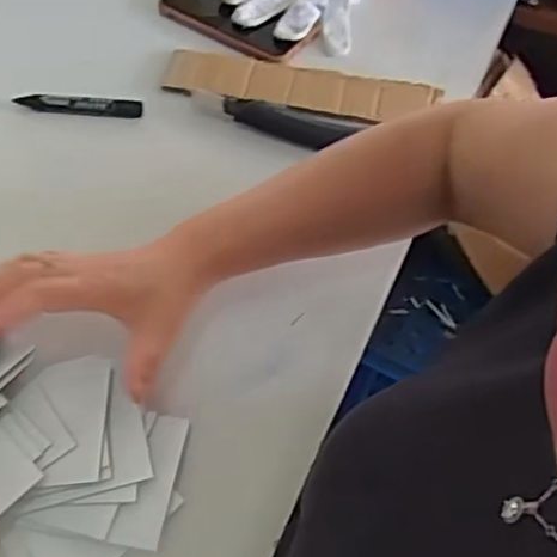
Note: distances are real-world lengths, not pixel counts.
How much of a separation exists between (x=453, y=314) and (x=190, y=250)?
63.0 centimetres

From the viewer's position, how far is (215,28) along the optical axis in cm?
69.3

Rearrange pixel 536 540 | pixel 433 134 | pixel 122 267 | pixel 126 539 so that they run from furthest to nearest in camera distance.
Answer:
pixel 433 134 > pixel 122 267 > pixel 126 539 > pixel 536 540

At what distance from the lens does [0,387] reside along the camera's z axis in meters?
0.42

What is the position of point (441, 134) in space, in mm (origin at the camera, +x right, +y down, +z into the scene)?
(101, -90, 480)

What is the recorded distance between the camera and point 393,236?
51.0 centimetres

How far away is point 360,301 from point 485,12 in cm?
40.9

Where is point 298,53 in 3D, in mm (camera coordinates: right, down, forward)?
(15, -210, 697)

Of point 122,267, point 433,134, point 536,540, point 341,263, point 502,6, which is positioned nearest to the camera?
point 536,540

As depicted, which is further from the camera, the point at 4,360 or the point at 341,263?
the point at 341,263

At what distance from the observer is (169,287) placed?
1.454 feet

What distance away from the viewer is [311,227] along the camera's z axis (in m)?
0.49

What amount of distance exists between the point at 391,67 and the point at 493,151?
311 mm

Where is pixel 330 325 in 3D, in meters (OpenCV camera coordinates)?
(0.036, 0.036, 0.520)

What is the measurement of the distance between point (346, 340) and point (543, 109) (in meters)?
0.19

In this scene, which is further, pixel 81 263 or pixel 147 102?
pixel 147 102

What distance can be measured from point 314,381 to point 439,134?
0.18 meters

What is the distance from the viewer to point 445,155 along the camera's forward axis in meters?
0.48

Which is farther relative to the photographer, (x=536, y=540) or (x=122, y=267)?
(x=122, y=267)

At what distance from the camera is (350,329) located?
0.52 m

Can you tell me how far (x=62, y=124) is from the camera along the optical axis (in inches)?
24.64

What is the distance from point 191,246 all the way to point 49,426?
5.76 inches

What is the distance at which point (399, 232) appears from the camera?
1.665 ft
